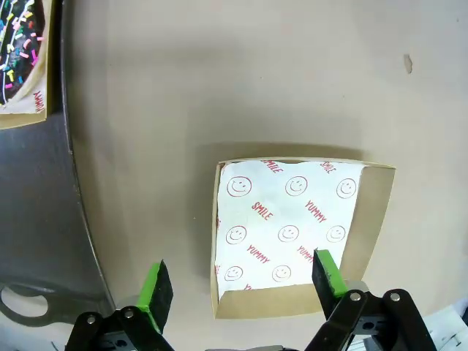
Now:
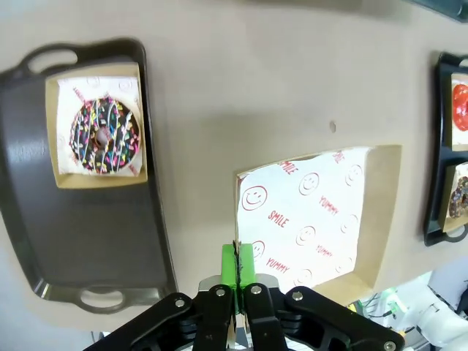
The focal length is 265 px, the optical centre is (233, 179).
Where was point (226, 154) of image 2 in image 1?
[210, 80]
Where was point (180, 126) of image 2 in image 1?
[126, 22]
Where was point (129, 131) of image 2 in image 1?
[25, 25]
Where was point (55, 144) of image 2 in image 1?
out of view
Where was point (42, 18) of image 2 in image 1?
out of view
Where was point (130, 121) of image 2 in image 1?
[31, 7]
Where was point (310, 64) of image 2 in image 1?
out of view
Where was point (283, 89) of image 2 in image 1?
out of view
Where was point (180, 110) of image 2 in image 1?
out of view
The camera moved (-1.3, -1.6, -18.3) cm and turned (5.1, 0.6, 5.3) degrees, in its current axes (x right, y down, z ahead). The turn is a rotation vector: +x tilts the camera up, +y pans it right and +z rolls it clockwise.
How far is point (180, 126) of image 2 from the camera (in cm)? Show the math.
Match in image 1: (126, 22)
Lens distortion: too large to triangulate
Estimated depth ≈ 33.9 cm
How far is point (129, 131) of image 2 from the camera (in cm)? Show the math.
Match in image 1: (25, 25)
Lens distortion: too large to triangulate
Estimated depth ≈ 29.2 cm
